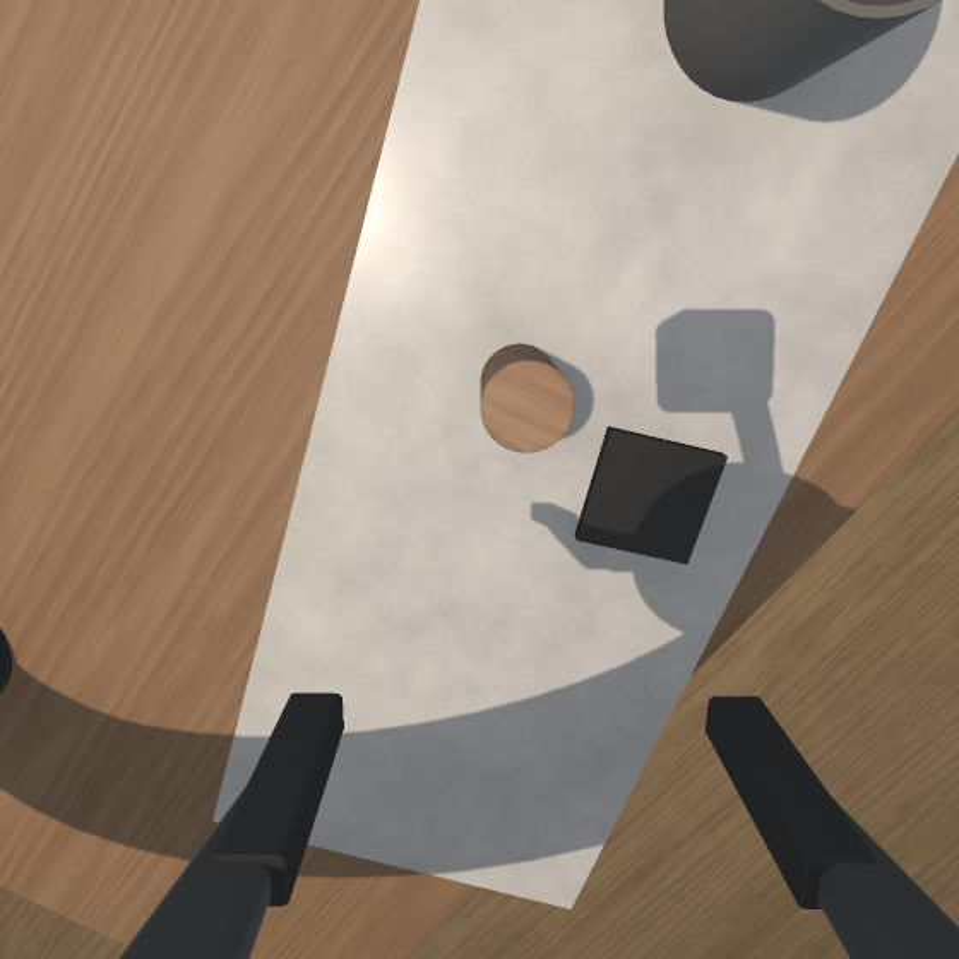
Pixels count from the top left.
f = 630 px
1. distance left right from fingers to the tile? Answer in a sentence.
To line the gripper up with the tile, it needs to move 81 millimeters right.
2. Could you tell me how far to the left or right the point at [439, 279] is from the fingers? Answer in a sentence.
The left/right displacement of the point at [439, 279] relative to the tool tip is 28 millimeters left.
3. Tell me the end-effector-frame translation to the point at [533, 396]. Answer in a sentence.
To touch the point at [533, 396], the robot must shift its gripper 14 millimeters right, 40 millimeters up and 156 millimeters forward.
4. Which way must you shift to be aligned with the point at [545, 4]: left or right? Answer in a sentence.
Relative to the end effector, the point at [545, 4] falls on the right.
5. Is the closest approach of the TCP's axis to the cylinder within 25 millimeters? Reply YES or NO.
NO
6. in my own camera frame should I move up or down so I'm pointing straight at the point at [439, 279]
Answer in a sentence.
In the camera picture, the vertical way to aim at the point at [439, 279] is up.
